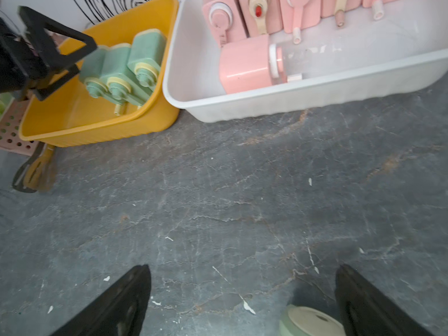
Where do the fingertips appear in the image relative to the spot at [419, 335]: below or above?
The fingertips appear above the spot at [419, 335] in the image.

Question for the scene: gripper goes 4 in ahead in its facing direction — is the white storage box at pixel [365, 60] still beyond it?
Yes

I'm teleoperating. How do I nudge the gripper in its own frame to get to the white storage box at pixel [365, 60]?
Go 16.3 cm to the right, 8.9 cm up and 22.6 cm forward.

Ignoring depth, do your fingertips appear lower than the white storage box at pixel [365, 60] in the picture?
Yes.

